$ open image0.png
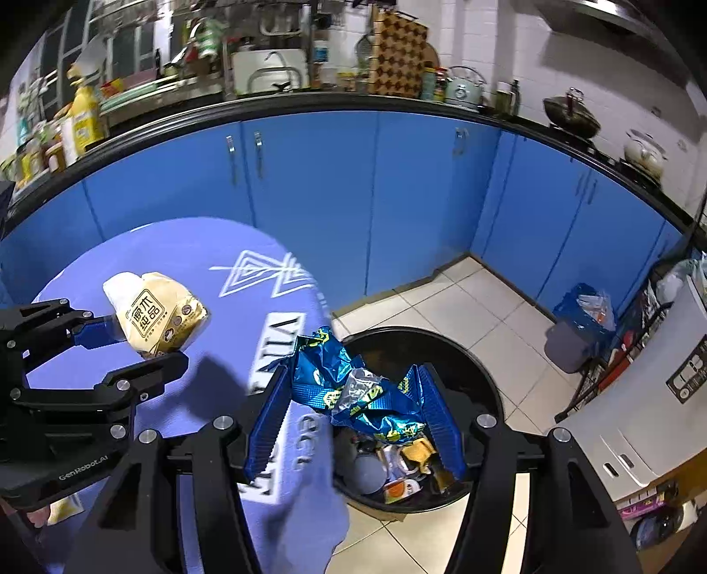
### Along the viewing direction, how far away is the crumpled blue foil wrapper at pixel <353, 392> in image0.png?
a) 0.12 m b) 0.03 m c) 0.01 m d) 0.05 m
a) 0.12 m

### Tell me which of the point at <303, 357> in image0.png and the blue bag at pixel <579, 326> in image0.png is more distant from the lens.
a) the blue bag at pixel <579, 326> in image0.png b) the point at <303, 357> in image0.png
a) the blue bag at pixel <579, 326> in image0.png

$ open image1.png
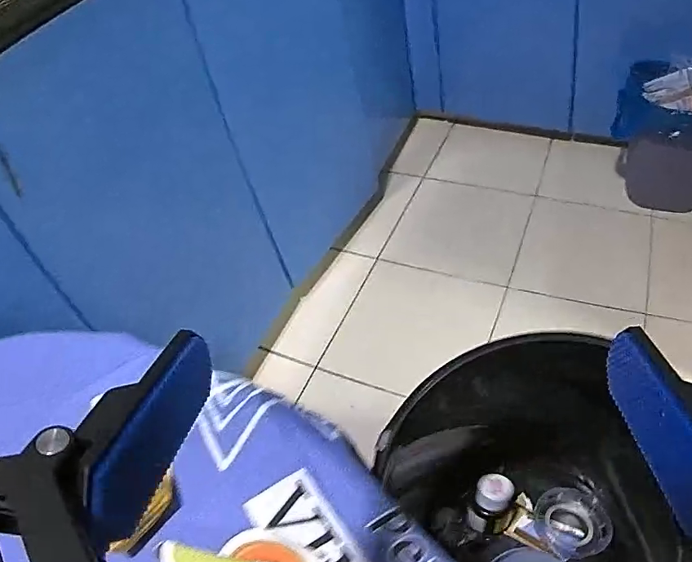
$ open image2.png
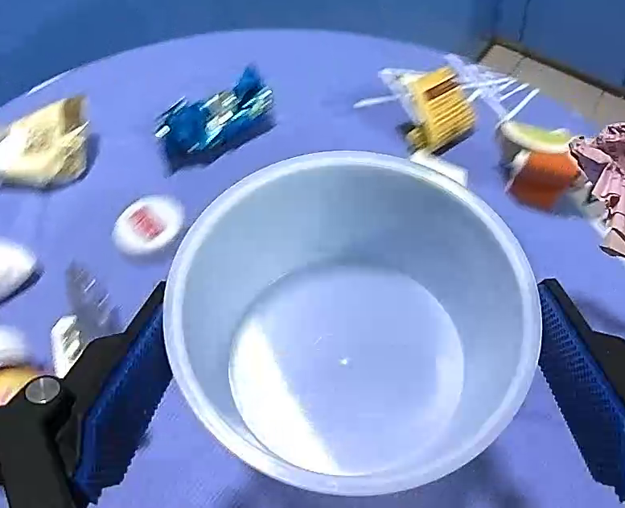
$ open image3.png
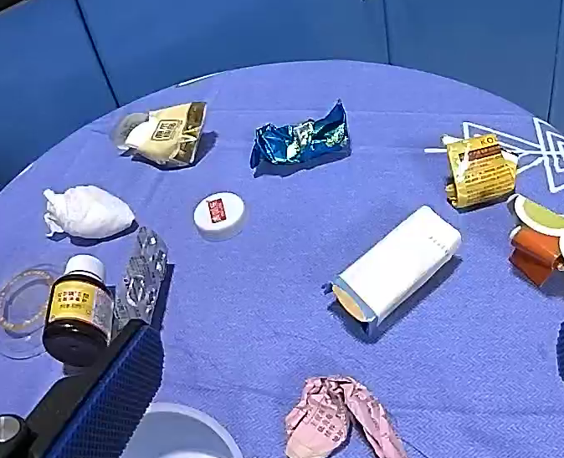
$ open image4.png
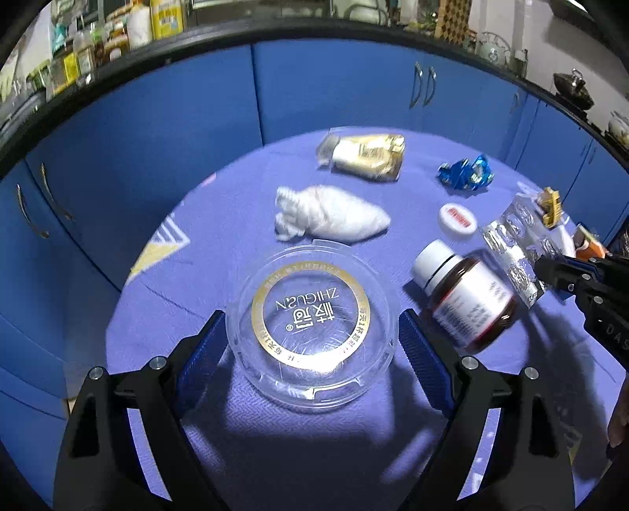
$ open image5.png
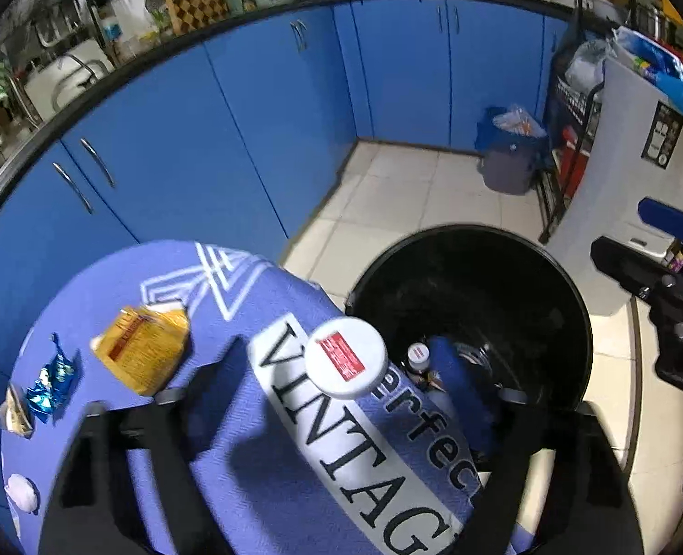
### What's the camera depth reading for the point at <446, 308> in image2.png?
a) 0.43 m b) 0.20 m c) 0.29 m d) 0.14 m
d) 0.14 m

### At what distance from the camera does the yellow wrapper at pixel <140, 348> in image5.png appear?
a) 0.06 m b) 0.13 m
b) 0.13 m

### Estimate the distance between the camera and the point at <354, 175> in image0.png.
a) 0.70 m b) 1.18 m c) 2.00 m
a) 0.70 m

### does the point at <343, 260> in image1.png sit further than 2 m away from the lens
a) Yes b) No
b) No

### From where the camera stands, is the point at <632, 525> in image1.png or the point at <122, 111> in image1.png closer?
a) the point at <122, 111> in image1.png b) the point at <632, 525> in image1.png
b) the point at <632, 525> in image1.png

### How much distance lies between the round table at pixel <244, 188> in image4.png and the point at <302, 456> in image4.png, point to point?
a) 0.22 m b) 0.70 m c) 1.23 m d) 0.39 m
a) 0.22 m

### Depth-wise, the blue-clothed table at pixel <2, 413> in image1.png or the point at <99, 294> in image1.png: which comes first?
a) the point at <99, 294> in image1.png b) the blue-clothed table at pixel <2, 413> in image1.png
b) the blue-clothed table at pixel <2, 413> in image1.png

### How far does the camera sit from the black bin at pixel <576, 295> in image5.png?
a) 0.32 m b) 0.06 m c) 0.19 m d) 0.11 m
c) 0.19 m

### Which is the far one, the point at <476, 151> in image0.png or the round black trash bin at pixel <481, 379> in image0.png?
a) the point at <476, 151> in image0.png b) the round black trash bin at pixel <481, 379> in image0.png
a) the point at <476, 151> in image0.png

